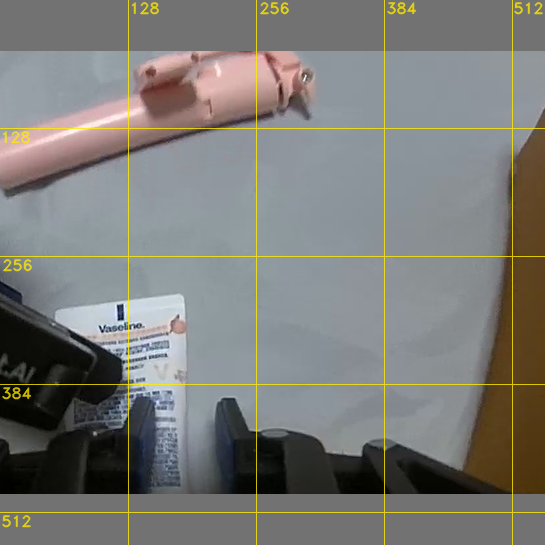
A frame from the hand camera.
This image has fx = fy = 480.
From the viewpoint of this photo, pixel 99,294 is 21.9 cm away.
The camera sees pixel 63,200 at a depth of 24.1 cm.
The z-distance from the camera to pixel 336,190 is 26.0 cm.
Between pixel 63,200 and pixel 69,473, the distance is 20.0 cm.
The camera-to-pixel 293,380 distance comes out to 21.0 cm.
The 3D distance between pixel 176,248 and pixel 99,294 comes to 4.3 cm.
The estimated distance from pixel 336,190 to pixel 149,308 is 11.6 cm.
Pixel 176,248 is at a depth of 23.4 cm.
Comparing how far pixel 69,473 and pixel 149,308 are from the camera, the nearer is pixel 69,473.
